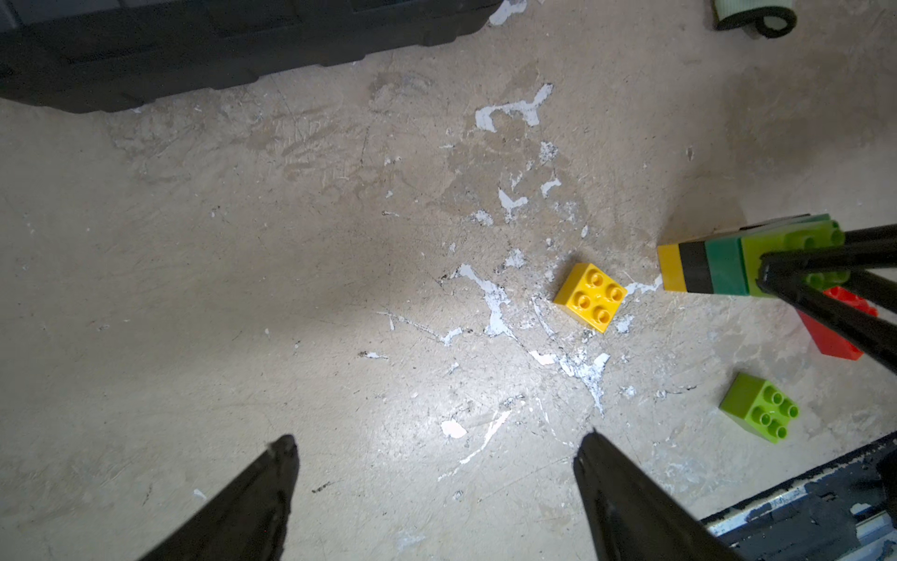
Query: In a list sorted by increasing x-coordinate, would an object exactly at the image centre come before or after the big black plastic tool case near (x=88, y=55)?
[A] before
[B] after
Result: B
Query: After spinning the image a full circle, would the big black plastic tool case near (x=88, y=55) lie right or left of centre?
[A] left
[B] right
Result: A
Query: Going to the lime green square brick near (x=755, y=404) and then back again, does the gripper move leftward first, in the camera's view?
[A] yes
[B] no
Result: B
